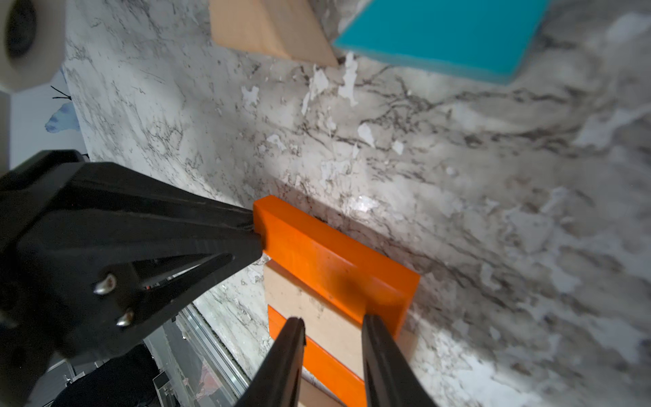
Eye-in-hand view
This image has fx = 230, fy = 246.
Is the point at column 187, row 177 less than 0.32 metres out from the lens? -> yes
how far the point at column 437, row 171 from the point at column 187, row 177
[m] Tell me briefly. -> approx 0.202 metres
Is the point at column 593, row 267 or is the point at column 287, row 154 the farther one from the camera? Tell me briefly. -> Probably the point at column 287, row 154.
Tell me how far into the scene the point at column 282, row 270 sits, measured from the camera. [m] Tell me briefly. -> Approximately 0.131 metres.
The point at column 501, row 88 and the point at column 351, row 315: distance? [m] Tell me briefly. -> Roughly 0.092 metres.
Could you estimate how much farther the point at column 351, row 315 is from the camera than the point at column 501, row 88? [m] Tell me briefly. -> Roughly 0.038 metres farther from the camera.
